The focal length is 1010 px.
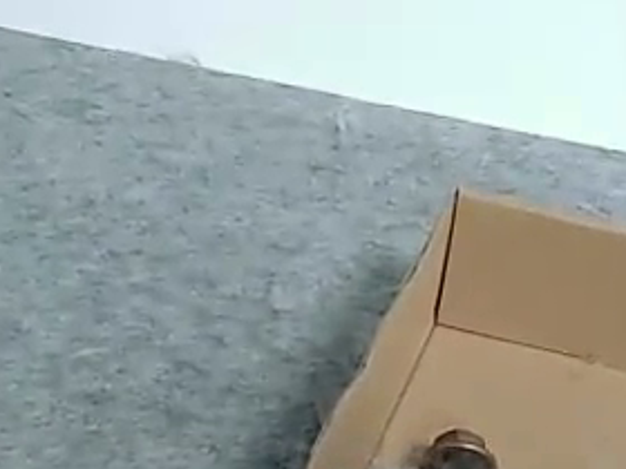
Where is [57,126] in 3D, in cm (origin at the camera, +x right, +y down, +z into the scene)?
(-10.6, -4.4, 43.8)

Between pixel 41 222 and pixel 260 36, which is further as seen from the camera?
pixel 260 36

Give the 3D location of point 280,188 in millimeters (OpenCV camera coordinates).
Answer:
(-13, -18, 408)

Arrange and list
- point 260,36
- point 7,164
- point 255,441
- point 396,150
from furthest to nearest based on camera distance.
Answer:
point 260,36 > point 396,150 > point 7,164 > point 255,441

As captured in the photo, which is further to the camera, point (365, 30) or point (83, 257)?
point (365, 30)

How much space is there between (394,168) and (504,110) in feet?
0.233

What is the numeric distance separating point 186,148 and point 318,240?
0.271 feet

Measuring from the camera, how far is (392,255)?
37.4cm

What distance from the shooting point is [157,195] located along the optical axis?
1.299ft

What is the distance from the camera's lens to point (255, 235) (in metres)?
0.378

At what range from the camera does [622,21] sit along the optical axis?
17.04 inches

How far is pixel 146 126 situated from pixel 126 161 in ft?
0.107

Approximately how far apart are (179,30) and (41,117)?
3.37 inches

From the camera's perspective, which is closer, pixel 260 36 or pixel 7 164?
pixel 7 164

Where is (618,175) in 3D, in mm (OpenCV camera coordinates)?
(134, -26, 440)

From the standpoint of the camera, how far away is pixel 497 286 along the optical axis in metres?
0.320

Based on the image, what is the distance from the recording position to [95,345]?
0.318 meters

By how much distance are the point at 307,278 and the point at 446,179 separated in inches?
3.80

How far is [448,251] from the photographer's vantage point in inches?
12.59

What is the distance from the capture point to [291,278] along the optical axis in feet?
1.169

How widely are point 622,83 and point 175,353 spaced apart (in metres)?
0.244

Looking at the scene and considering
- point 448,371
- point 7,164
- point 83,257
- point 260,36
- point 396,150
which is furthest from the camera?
point 260,36

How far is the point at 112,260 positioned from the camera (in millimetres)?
358
